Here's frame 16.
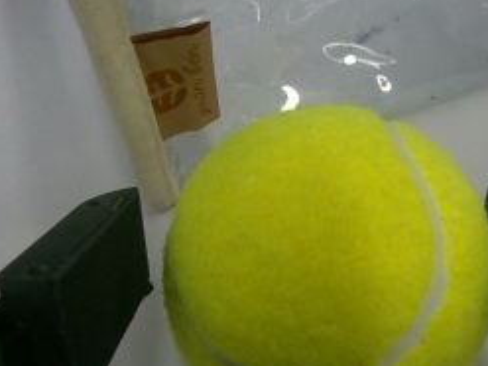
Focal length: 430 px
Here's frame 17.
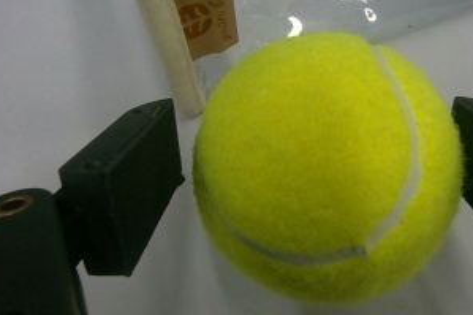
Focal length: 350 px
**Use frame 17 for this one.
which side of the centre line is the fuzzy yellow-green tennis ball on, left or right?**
right

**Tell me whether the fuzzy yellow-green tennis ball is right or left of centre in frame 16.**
right

